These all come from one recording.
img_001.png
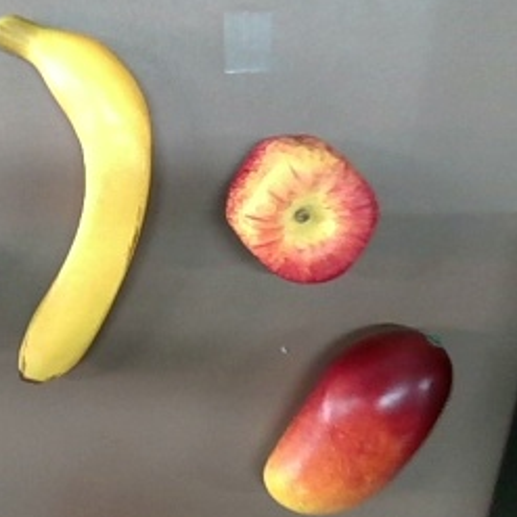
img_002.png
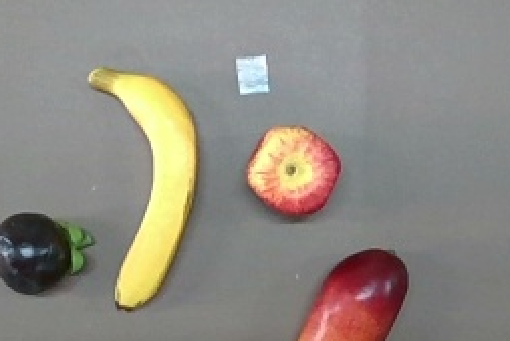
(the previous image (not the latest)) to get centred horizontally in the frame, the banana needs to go right.
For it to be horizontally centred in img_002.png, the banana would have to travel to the right.
